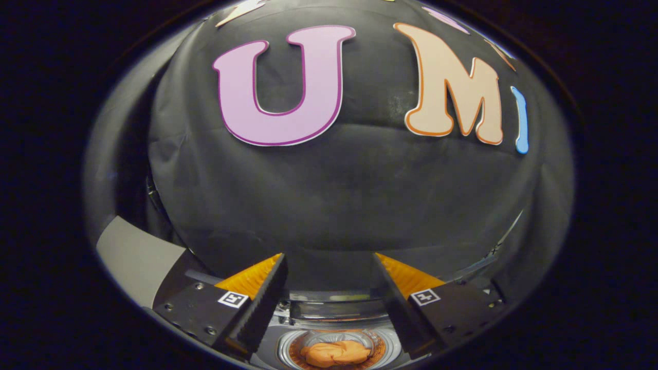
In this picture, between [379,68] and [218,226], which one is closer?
[379,68]

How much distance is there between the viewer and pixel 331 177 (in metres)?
0.330

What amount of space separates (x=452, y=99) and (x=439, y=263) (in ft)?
1.954

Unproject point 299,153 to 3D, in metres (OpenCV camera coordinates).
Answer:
(-0.064, -0.082, 0.309)

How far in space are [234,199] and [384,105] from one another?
420 millimetres

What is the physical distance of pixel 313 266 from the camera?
480 mm

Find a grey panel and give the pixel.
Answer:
(136,257)

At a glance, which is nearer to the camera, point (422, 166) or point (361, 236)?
point (422, 166)

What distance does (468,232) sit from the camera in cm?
39.8

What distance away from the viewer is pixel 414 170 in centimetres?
30.2

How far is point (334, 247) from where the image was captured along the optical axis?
43.5 cm

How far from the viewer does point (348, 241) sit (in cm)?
41.9

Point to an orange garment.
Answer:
[335, 353]

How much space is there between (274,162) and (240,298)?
0.303 m

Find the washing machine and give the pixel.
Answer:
(334, 313)

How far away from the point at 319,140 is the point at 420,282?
280 mm

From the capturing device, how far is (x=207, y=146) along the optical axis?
1.032 ft

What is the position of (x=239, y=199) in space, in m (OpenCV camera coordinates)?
(-0.240, 0.022, 0.387)

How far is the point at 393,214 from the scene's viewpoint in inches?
14.39
